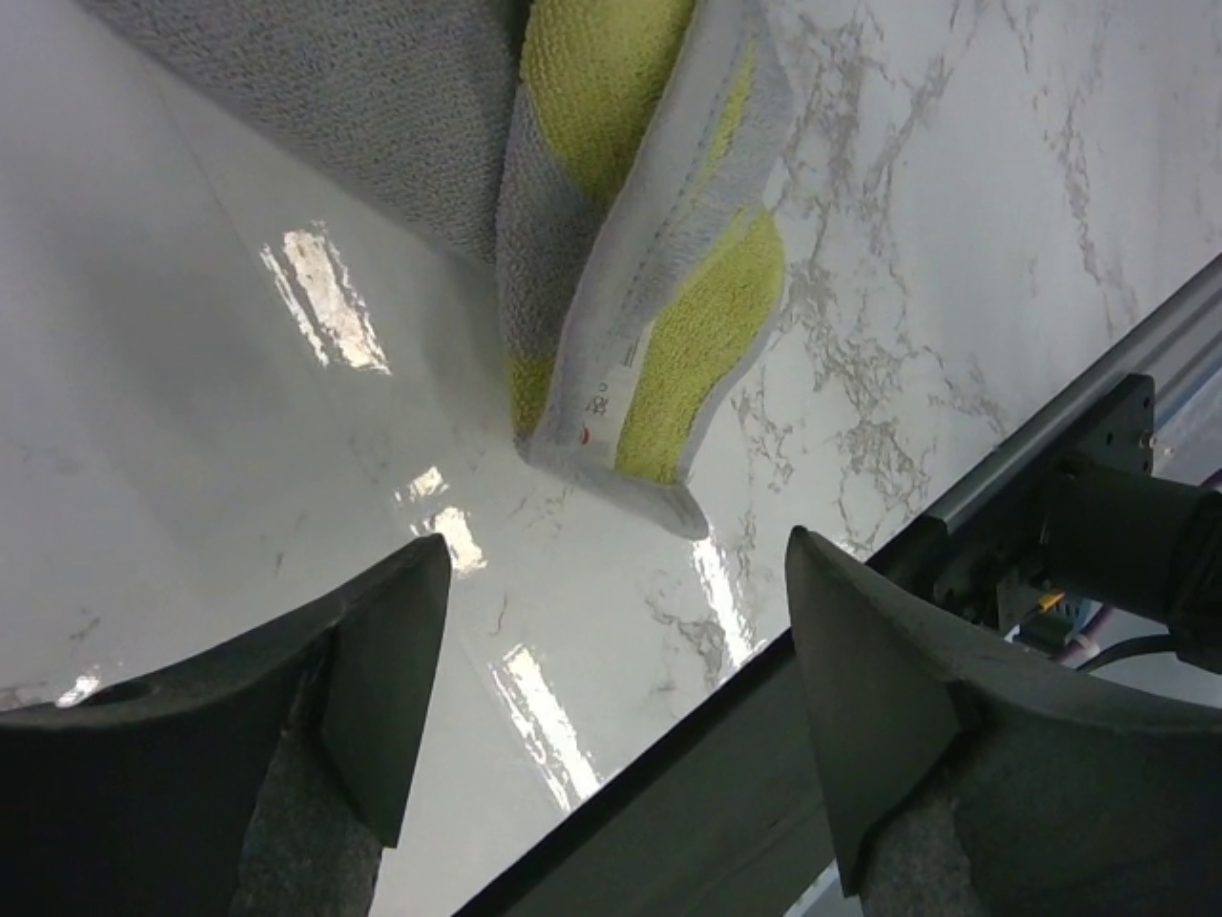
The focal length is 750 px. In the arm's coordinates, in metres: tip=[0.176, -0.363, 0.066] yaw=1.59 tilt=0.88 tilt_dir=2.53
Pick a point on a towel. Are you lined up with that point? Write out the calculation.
Towel: at (587, 148)
Where the gripper would land, going straight down: (488, 495)
Gap right in the picture ≈ 0.003 m
Gap up in the picture ≈ 0.078 m
Picture right, in the arm's axes = (cos(yaw), sin(yaw)) = (cos(1.59), sin(1.59)) = (-0.019, 1.000)
Picture up, in the arm's axes = (-sin(yaw), cos(yaw)) = (-1.000, -0.019)
Move = gap right × picture right + gap up × picture up = 0.003 × (-0.019, 1.000) + 0.078 × (-1.000, -0.019) = (-0.078, 0.002) m
New position = tip + move = (0.176, -0.363) + (-0.078, 0.002) = (0.098, -0.361) m
Length of the move = √((-0.078)² + 0.002²) = 0.078 m
Lined up (within 0.02 m)? 0.078 ≥ 0.02, so no
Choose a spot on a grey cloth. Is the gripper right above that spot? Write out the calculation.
Grey cloth: at (388, 90)
Where the gripper would land, going straight down: (488, 495)
Gap right in the picture ≈ -0.025 m
Gap up in the picture ≈ 0.092 m
Picture right, in the arm's axes = (cos(yaw), sin(yaw)) = (cos(1.59), sin(1.59)) = (-0.019, 1.000)
Picture up, in the arm's axes = (-sin(yaw), cos(yaw)) = (-1.000, -0.019)
Move = gap right × picture right + gap up × picture up = -0.025 × (-0.019, 1.000) + 0.092 × (-1.000, -0.019) = (-0.092, -0.027) m
New position = tip + move = (0.176, -0.363) + (-0.092, -0.027) = (0.084, -0.390) m
Length of the move = √((-0.092)² + (-0.027)²) = 0.096 m
Lined up (within 0.02 m)? 0.096 ≥ 0.02, so no
